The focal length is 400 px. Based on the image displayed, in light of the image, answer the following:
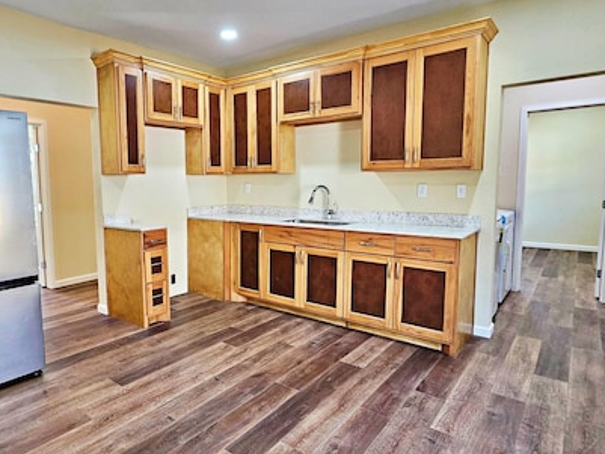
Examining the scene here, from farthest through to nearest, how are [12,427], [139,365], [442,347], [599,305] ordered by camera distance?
1. [599,305]
2. [442,347]
3. [139,365]
4. [12,427]

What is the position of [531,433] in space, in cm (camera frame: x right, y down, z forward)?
(117, 109, 236)

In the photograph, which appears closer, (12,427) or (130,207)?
(12,427)

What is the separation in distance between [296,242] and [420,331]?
126 centimetres

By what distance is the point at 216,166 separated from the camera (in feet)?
14.7

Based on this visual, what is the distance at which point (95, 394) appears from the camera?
7.72 ft

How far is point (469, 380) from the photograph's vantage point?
290cm

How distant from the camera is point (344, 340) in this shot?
3.46 metres

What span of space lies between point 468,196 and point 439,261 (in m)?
0.74

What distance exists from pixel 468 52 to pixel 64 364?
3798 mm

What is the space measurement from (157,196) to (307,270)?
1.82 m

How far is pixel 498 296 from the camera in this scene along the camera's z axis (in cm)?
461

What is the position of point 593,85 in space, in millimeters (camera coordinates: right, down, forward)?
(3052, -1535, 4892)

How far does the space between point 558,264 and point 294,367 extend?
550cm

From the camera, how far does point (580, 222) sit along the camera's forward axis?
7.90m

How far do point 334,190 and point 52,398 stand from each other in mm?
3076

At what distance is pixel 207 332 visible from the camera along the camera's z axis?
11.3 ft

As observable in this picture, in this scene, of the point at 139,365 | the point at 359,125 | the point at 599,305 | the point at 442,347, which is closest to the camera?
the point at 139,365

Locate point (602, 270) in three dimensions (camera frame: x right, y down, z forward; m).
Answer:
(3.16, 0.47, 4.96)

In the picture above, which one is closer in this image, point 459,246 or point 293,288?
point 459,246

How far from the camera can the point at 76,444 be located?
1.90 meters

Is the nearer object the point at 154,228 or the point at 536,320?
the point at 154,228

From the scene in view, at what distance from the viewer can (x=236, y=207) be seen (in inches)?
195
